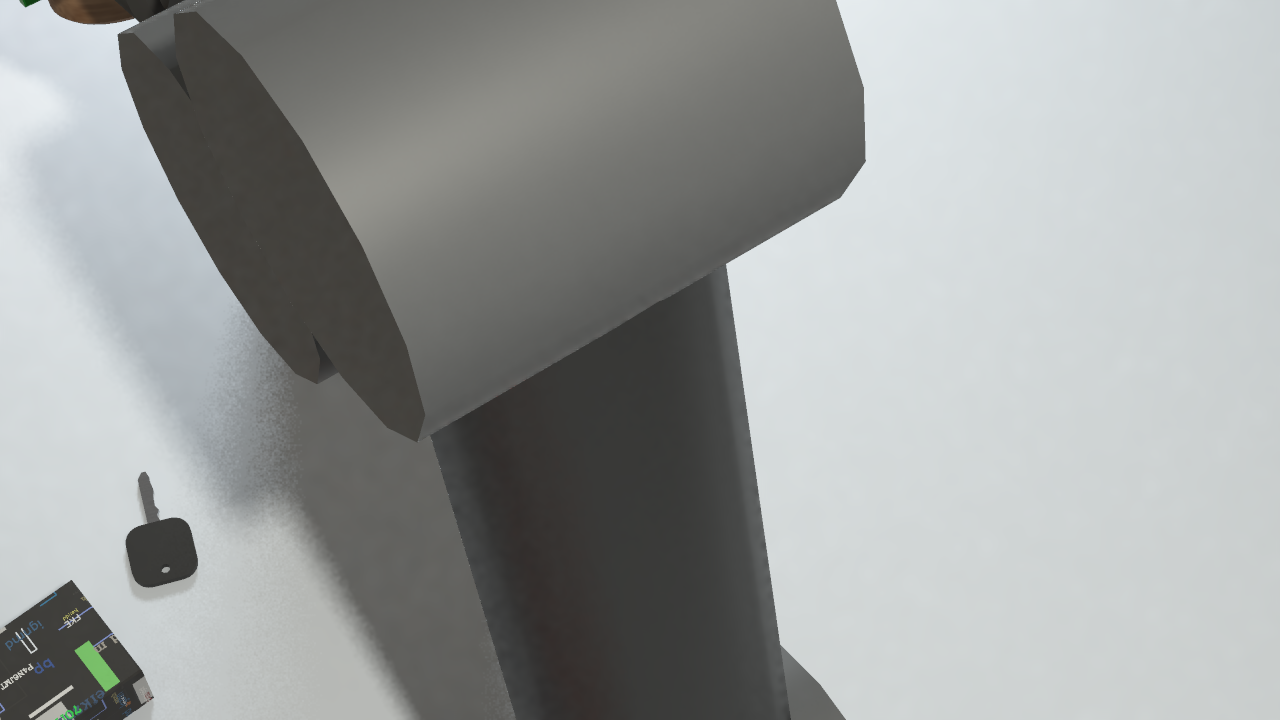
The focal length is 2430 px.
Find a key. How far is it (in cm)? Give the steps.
Pixel: (160, 545)
Edge pixels: (128, 534), (184, 520)
Apparent span = √((184 − 128)² + (534 − 520)²) = 58 px
Real span ≈ 2.3 cm
Distance from the camera = focal length × real span ÷ apparent span = 2430 × 2.3 ÷ 58 = 96.4 cm
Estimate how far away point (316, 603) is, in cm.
101.1
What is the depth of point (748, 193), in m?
0.532
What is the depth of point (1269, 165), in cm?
112.4
